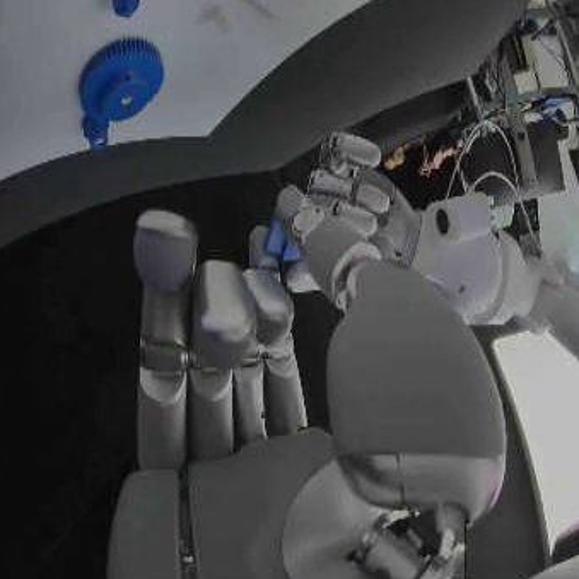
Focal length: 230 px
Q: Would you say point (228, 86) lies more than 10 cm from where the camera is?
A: Yes.
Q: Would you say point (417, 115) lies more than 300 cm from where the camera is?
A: No.
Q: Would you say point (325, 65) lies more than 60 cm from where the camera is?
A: No.
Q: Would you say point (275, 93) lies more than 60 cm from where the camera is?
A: No.
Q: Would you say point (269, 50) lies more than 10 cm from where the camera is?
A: Yes.
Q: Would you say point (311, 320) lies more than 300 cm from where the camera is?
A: No.
